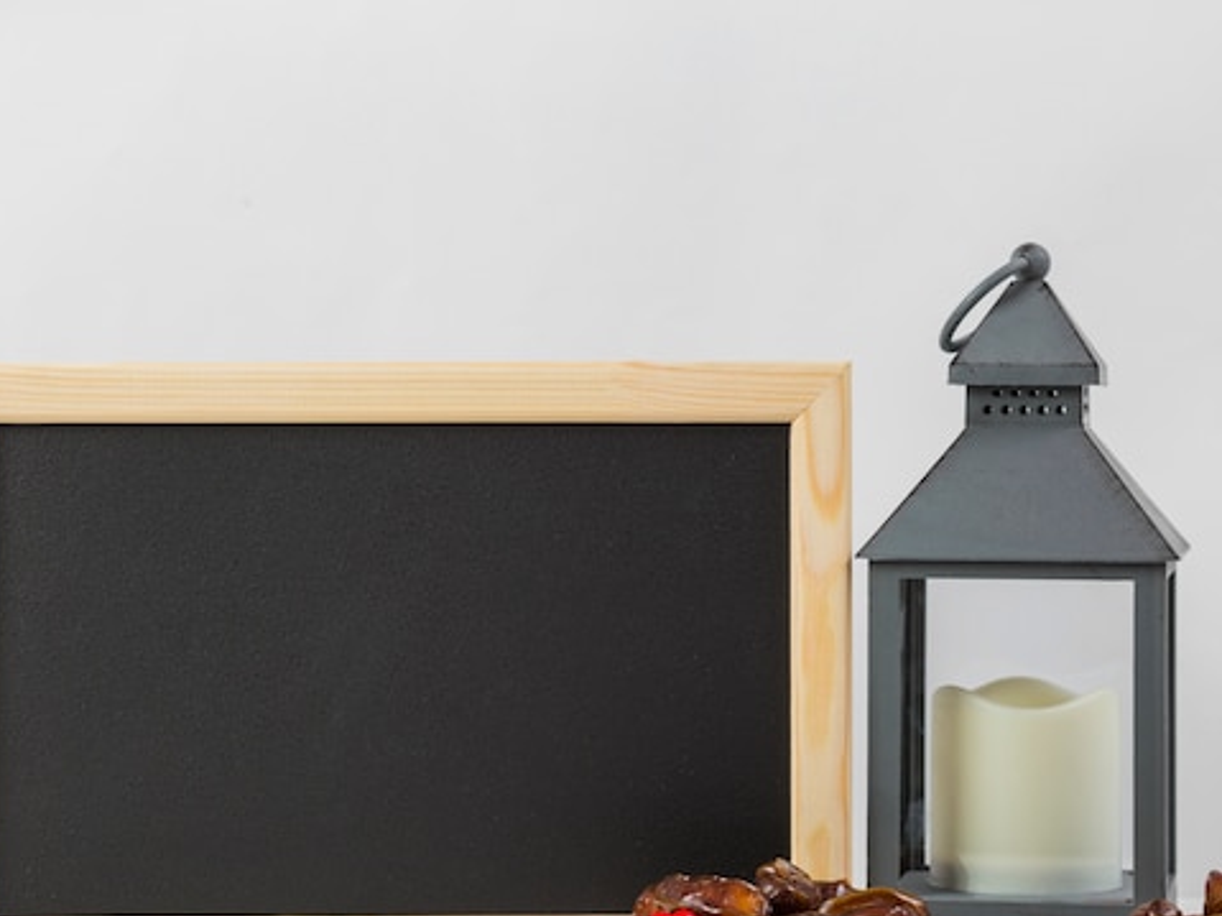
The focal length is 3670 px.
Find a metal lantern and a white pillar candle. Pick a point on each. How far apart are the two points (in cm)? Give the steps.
Metal lantern: pixel (1024, 664), depth ≈ 116.4 cm
White pillar candle: pixel (1024, 789), depth ≈ 115.4 cm
Gap in the image plane ≈ 3.9 cm
Depth gap = 116.4 - 115.4 = 1.0 cm
Straight-line distance = √(gap in the image plane² + depth gap²) = √(3.9² + 1.0²) = 4.0 cm
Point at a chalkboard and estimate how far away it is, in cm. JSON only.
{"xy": [368, 657], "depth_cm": 118.0}
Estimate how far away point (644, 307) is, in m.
1.385
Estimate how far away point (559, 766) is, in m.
1.178
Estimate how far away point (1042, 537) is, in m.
1.146
